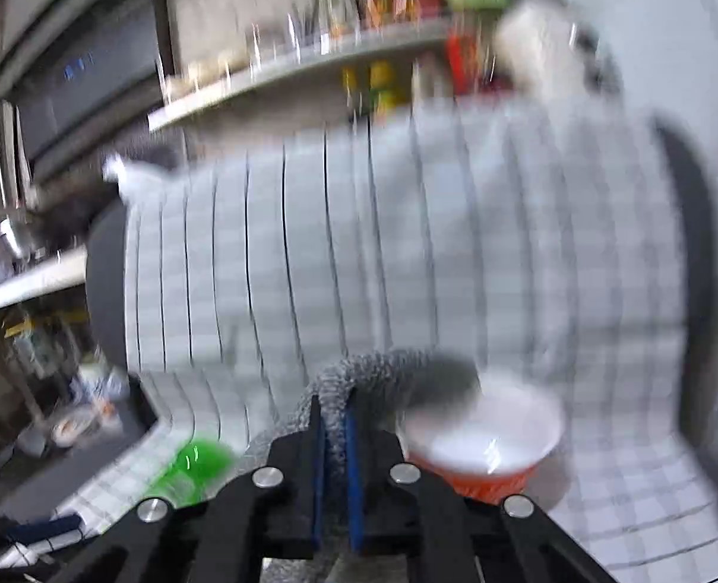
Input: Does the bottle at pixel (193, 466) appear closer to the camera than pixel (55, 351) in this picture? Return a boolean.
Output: true
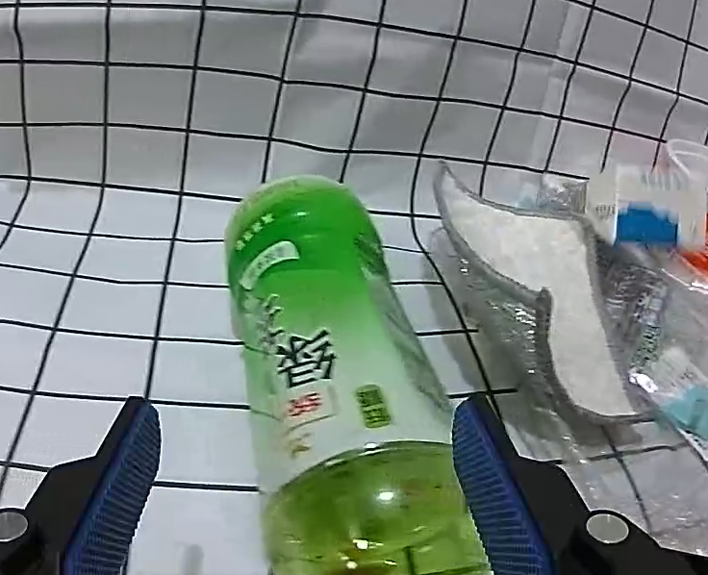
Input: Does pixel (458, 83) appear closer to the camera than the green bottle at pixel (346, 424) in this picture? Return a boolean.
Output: false
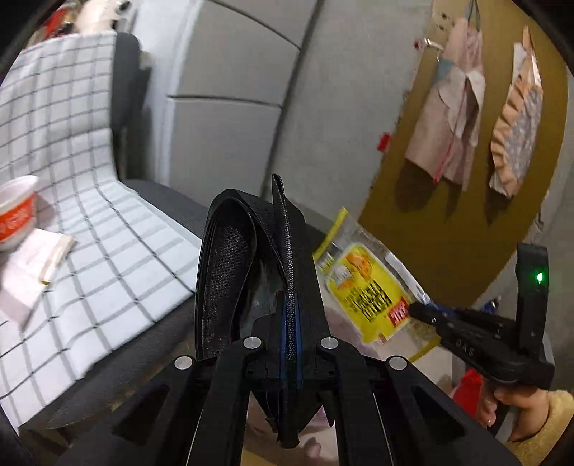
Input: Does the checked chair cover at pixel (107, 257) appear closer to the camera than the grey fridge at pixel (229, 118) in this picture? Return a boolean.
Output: true
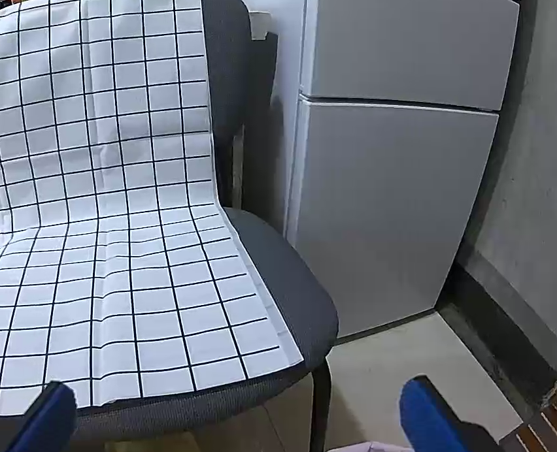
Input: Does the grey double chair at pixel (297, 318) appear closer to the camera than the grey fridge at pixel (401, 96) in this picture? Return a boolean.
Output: true
